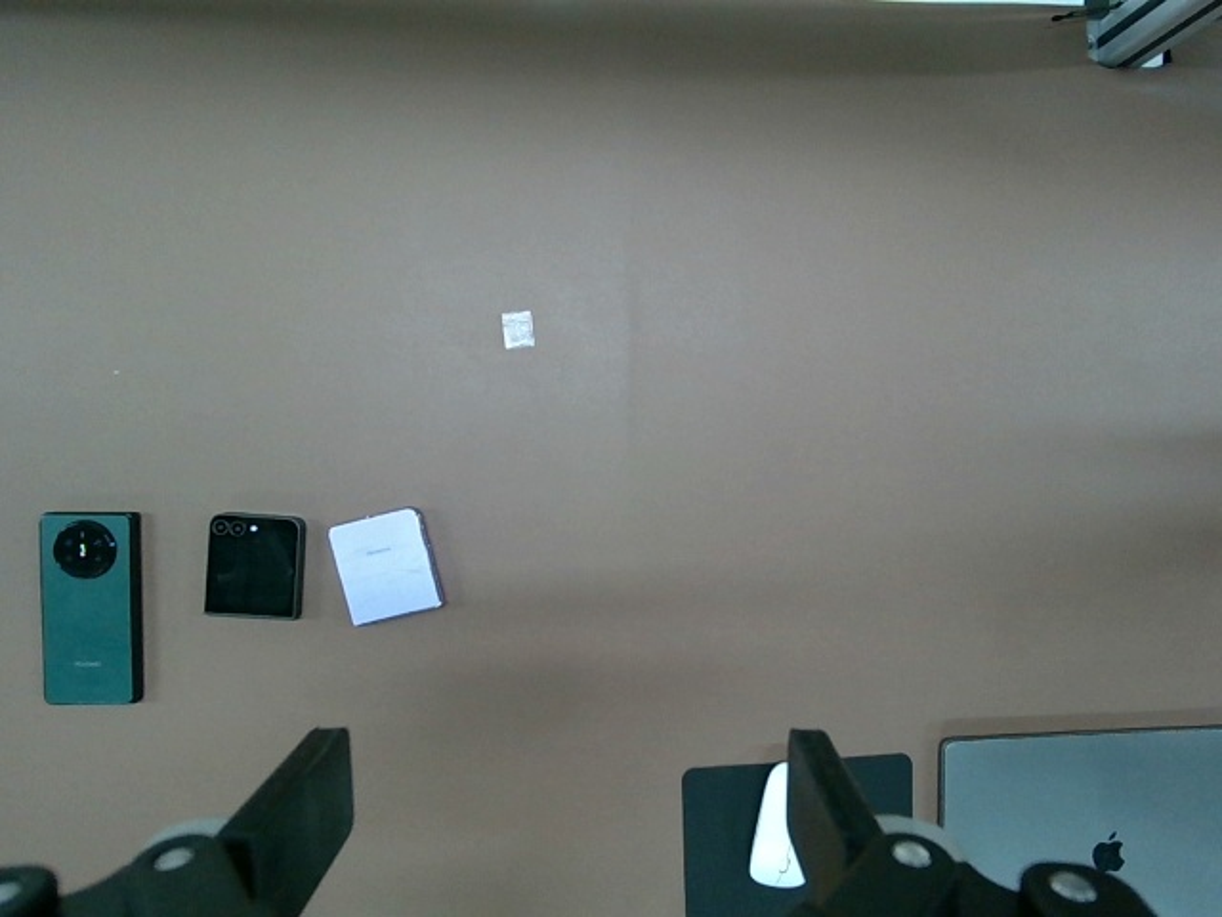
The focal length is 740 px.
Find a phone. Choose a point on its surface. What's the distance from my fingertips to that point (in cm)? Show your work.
Where the fingertips would meet: pixel (570, 746), depth: about 16.4 cm
Phone: pixel (256, 553), depth: about 59.8 cm
Forward = object depth - fingertip depth = 59.8 - 16.4 = 43.4 cm
Right of the fingertips: about -28.2 cm
Down from the fingertips: about 0.8 cm
Distance = sqrt(forward^2 + right^2 + down^2) = sqrt(43.4^2 + (-28.2)^2 + 0.8^2) = 51.8 cm
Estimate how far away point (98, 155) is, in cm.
58.0
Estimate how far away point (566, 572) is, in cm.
63.1
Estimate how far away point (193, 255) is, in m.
0.590
